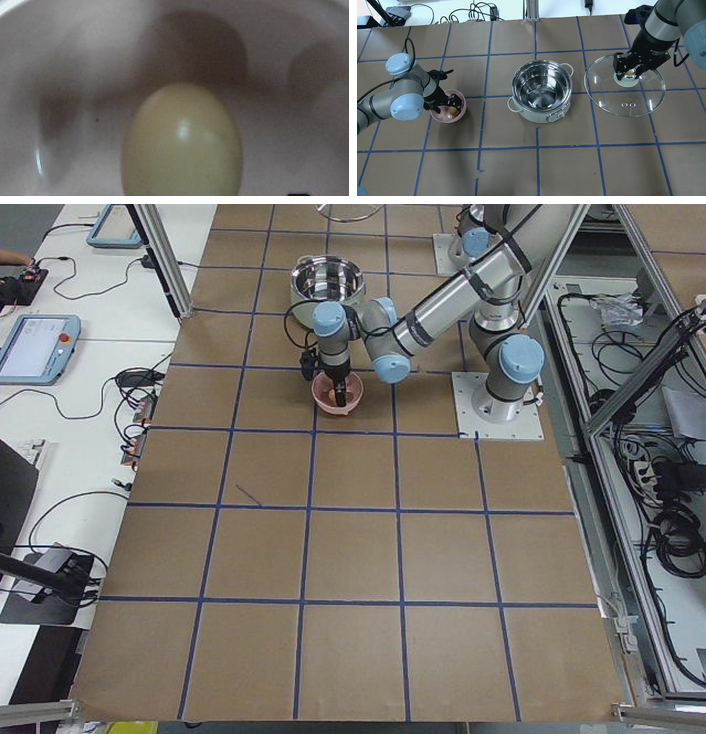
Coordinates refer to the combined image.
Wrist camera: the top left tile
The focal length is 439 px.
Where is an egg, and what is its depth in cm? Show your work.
Position in the image: (181, 163)
Opposite edges: (121, 165), (242, 165)
Size in pixels = 242 - 121 = 121 px
Real size ≈ 4.1 cm
Depth = focal length · real size / size in pixels = 439 · 4.1 / 121 = 14.9 cm
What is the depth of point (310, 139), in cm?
15.5
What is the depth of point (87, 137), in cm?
17.2
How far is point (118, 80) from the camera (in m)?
0.168
